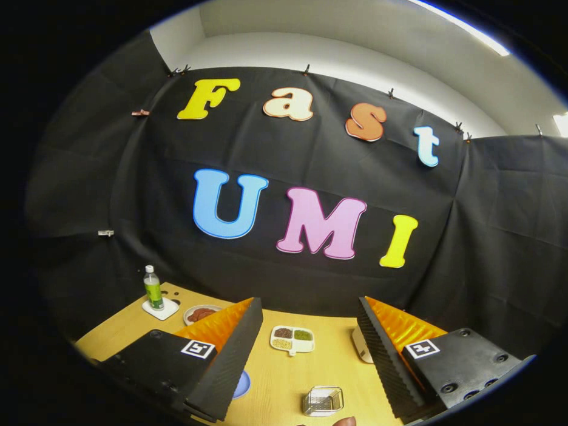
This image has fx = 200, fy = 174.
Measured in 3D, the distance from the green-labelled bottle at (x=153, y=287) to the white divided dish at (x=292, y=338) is 0.559 m.
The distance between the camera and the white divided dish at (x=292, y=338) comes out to 0.582 m.
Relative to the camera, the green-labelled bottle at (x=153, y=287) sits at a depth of 0.578 m.
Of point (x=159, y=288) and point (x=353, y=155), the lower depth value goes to point (x=159, y=288).
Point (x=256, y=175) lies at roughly 0.781 m from the camera.
